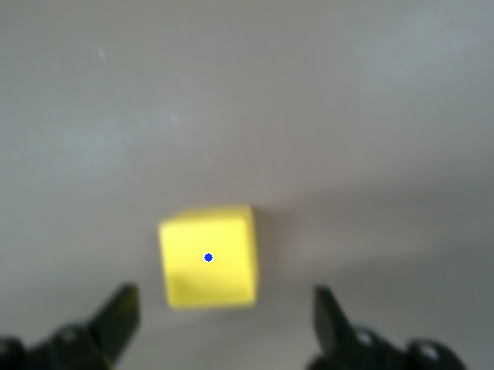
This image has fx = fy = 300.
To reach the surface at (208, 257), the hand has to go left.
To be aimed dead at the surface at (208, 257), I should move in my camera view up.
